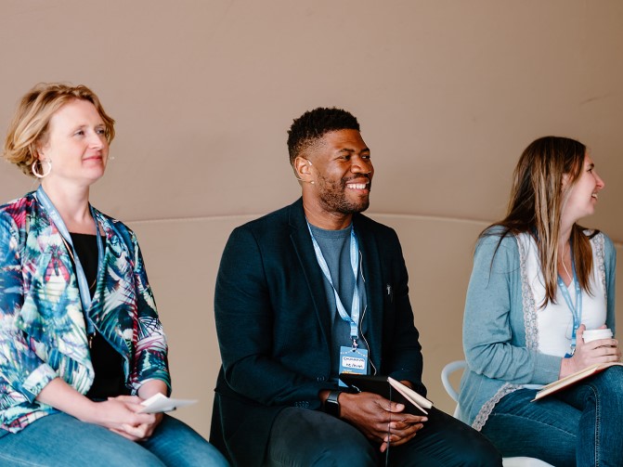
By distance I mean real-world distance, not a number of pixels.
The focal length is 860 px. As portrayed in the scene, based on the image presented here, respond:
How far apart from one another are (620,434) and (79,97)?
7.06 ft

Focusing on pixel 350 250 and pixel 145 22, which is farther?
pixel 145 22

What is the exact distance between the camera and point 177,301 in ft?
17.6

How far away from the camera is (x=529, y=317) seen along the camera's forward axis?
344 centimetres

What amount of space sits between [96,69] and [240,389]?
2637 mm

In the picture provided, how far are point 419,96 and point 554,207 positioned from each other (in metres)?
2.69

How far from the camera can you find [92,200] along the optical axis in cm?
523

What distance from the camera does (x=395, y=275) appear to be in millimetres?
3445

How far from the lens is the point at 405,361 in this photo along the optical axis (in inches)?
130

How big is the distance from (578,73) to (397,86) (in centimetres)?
133

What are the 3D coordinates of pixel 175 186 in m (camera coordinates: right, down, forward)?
(-0.86, -0.30, 5.50)

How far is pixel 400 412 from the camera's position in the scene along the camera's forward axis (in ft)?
9.45

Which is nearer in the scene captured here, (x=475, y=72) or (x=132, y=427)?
(x=132, y=427)

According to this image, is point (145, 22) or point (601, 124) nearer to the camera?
point (145, 22)

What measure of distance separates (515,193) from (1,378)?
2209 mm

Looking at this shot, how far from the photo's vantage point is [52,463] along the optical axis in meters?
2.33

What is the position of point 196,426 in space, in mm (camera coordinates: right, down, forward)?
(-702, 1178, 5262)

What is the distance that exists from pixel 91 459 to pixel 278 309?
0.97 m

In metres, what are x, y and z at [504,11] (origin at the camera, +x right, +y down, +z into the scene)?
(1.34, -1.54, 5.99)

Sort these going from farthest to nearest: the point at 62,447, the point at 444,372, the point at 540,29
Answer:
the point at 540,29, the point at 444,372, the point at 62,447

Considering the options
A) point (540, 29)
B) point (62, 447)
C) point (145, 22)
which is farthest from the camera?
point (540, 29)

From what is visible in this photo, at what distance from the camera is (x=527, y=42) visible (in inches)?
240

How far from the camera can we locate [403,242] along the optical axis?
6.24 meters
